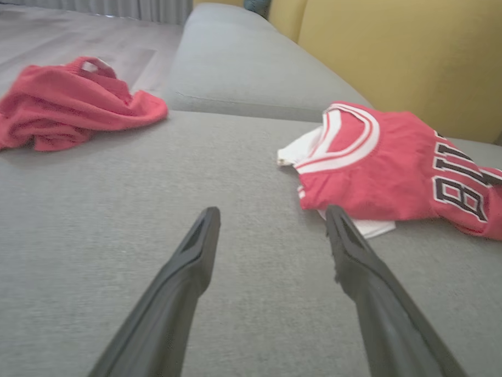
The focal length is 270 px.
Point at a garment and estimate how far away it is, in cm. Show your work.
Pixel: (67, 101)
Edge pixels: (56, 66), (70, 147)
Span in pixels = sqrt((70 - 56)^2 + (147 - 66)^2) = 82 px
Actual span: about 8.0 cm
Distance = focal length * actual span / span in pixels = 270 * 8.0 / 82 = 26.3 cm
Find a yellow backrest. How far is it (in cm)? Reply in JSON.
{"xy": [438, 46], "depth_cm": 59.2}
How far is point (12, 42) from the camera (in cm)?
168.7
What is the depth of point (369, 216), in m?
0.25
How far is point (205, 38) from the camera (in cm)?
96.5
